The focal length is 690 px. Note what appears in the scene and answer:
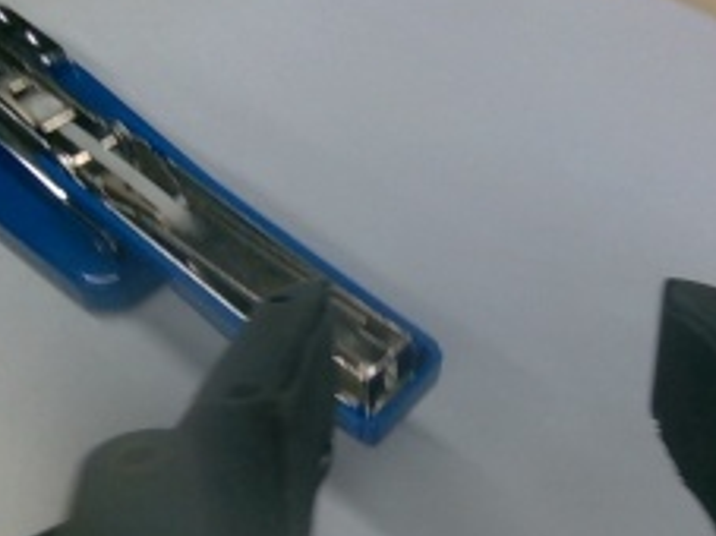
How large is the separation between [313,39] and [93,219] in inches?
4.64

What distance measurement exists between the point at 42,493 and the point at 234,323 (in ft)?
0.20

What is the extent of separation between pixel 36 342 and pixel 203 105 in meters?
0.10

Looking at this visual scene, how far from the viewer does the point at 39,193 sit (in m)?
0.20

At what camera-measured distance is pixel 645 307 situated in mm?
187

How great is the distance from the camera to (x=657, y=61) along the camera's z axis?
0.824 feet

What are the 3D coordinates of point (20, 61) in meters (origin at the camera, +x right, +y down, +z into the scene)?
(-0.097, -0.060, 0.211)

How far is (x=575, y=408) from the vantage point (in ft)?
0.56

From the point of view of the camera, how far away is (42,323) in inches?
7.45

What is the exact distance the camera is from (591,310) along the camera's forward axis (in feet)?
0.61

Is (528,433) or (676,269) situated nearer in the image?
(528,433)

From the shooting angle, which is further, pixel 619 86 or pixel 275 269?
pixel 619 86

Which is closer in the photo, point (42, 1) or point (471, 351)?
point (471, 351)

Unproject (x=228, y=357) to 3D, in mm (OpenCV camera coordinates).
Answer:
(-14, 10, 80)

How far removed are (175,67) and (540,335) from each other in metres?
0.16

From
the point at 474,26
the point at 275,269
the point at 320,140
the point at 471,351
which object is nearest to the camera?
the point at 275,269

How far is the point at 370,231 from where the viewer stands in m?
0.20

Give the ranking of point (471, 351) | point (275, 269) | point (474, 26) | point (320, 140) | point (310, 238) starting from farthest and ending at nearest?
point (474, 26) → point (320, 140) → point (310, 238) → point (471, 351) → point (275, 269)

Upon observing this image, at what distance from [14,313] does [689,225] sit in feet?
0.64

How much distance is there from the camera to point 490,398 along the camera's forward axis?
17.2 centimetres

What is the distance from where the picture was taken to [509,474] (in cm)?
16.0

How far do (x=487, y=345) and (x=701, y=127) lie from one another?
121 millimetres

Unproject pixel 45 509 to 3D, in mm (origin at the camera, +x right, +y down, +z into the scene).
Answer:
(-69, 54, 160)
